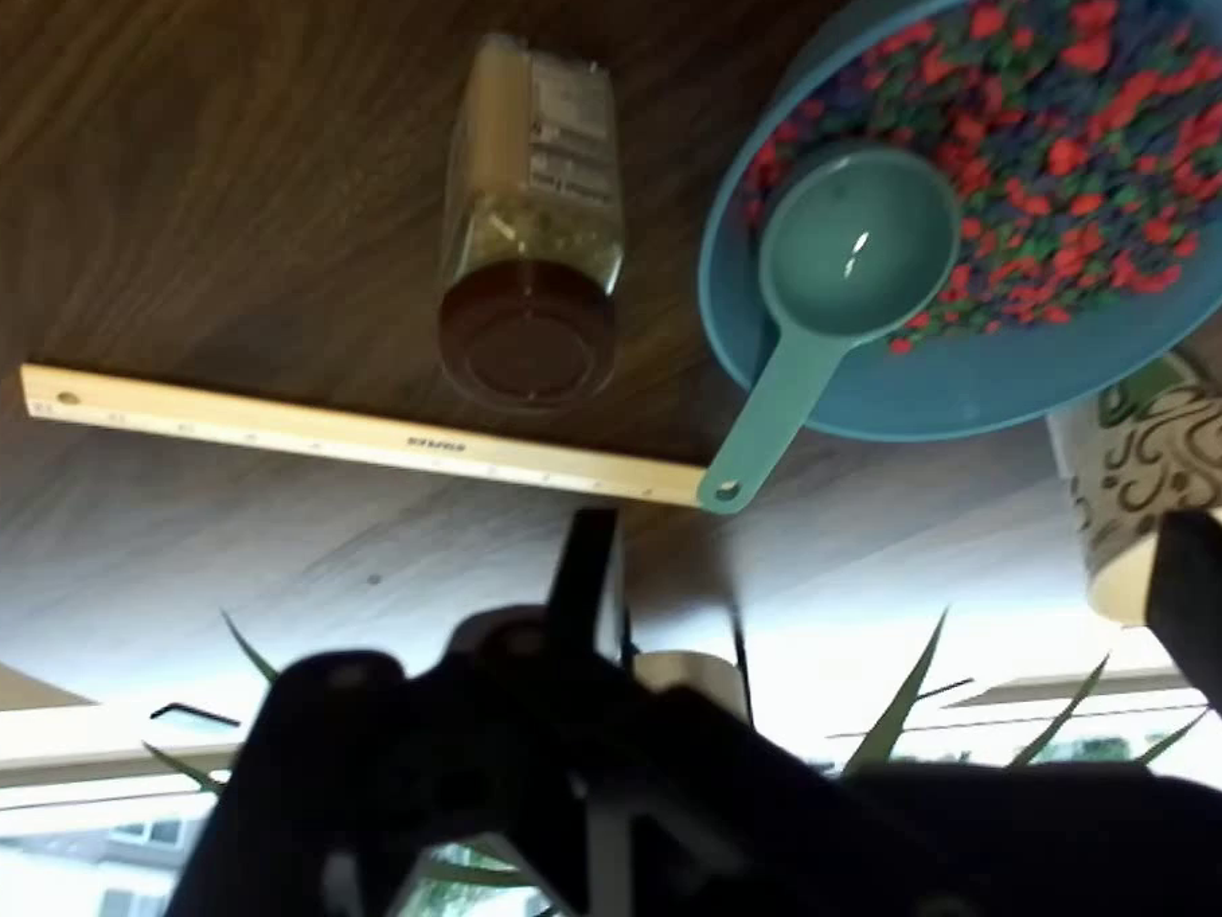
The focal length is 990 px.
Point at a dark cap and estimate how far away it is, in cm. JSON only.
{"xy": [524, 309], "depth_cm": 22.2}
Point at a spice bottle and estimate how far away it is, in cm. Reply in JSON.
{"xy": [531, 186], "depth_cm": 23.4}
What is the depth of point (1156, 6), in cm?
25.2
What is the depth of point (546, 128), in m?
0.25
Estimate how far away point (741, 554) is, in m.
0.55
